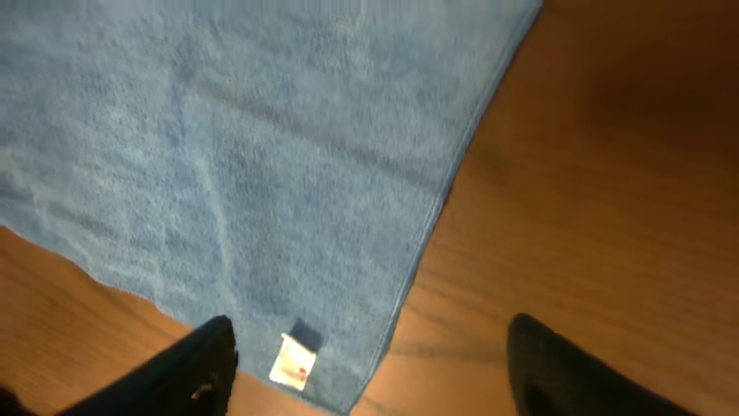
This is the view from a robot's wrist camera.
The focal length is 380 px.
Which of the two, the spot at pixel (262, 350) or the spot at pixel (576, 253), is further from the camera? Answer in a sentence.
Of the spot at pixel (262, 350) and the spot at pixel (576, 253), the more remote from the camera is the spot at pixel (262, 350).
Report the depth value at the spot at pixel (263, 145). Answer in a sentence.
The spot at pixel (263, 145) appears at a camera distance of 7.9 in.
Estimate how far from the lens the spot at pixel (582, 154) is. Answer in a sentence.
As far as I can tell, the spot at pixel (582, 154) is 6.3 in from the camera.
How far is the spot at pixel (491, 267) from me, looking through this camera? Answer in a sentence.
The spot at pixel (491, 267) lies at roughly 7.1 in from the camera.
What's the depth to the spot at pixel (180, 280)? Answer in a sentence.
The z-distance from the camera to the spot at pixel (180, 280) is 9.3 in.
Can you measure the spot at pixel (576, 253) to the spot at pixel (23, 359)? Answer in a sentence.
The spot at pixel (576, 253) and the spot at pixel (23, 359) sit about 15.9 in from each other.
What is the depth value of the spot at pixel (23, 359)? Answer in a sentence.
Along the camera's viewing axis, the spot at pixel (23, 359) is 11.7 in out.
Work out how far the spot at pixel (491, 267) is from the spot at pixel (263, 145). Answer in a sentence.
The distance separating the spot at pixel (491, 267) and the spot at pixel (263, 145) is roughly 5.2 in.
